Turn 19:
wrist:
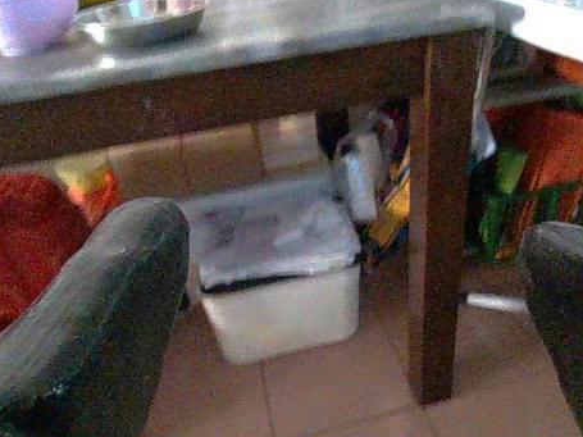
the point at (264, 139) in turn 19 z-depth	110.4 centimetres.
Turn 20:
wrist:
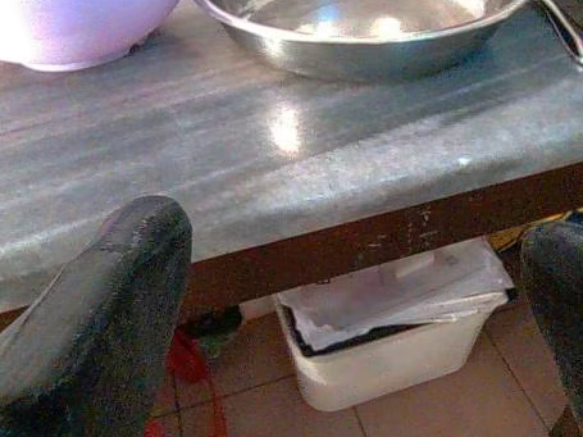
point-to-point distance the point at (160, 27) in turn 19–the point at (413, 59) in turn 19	27.8 centimetres.
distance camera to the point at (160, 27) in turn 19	54.4 centimetres.
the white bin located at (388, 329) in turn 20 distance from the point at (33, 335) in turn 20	64.6 centimetres.
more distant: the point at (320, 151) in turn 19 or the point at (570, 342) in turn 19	The point at (320, 151) in turn 19.
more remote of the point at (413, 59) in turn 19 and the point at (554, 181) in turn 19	The point at (554, 181) in turn 19.
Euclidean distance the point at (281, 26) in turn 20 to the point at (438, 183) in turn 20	12.2 centimetres.
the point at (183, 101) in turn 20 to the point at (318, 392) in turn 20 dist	64.9 centimetres.
